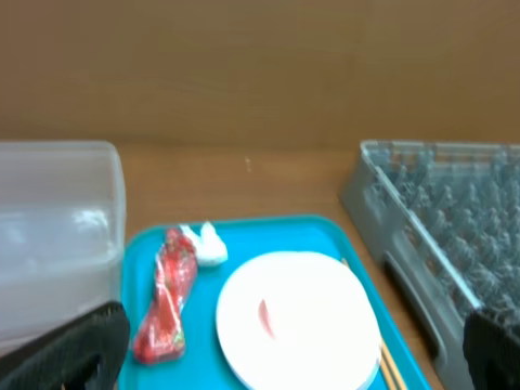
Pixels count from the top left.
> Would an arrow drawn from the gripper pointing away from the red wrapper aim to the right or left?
Right
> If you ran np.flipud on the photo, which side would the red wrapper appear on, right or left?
Left
